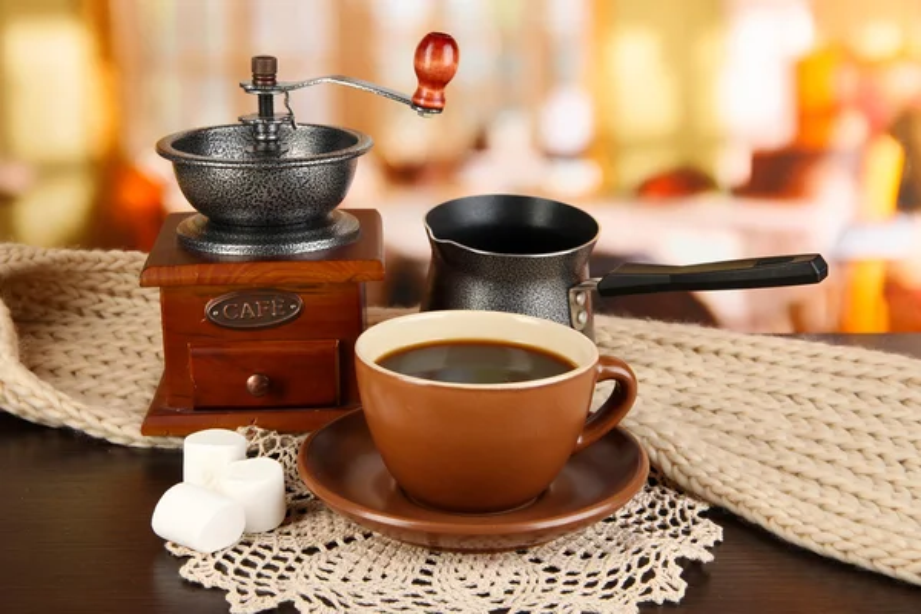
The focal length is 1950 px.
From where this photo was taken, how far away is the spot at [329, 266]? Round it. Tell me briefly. 0.96 m from the camera.
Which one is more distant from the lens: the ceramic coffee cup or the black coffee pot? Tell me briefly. Farther: the black coffee pot
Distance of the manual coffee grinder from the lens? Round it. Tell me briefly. Close to 0.96 m.
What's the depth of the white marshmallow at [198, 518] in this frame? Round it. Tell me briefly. Looks like 0.86 m.
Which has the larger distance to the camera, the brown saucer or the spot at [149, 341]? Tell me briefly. Looks like the spot at [149, 341].
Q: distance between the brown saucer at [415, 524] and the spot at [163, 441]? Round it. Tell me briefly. Around 0.20 m, point to point.
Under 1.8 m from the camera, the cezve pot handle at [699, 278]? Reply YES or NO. YES
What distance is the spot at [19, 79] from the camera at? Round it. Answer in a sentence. It's 1.21 m away.
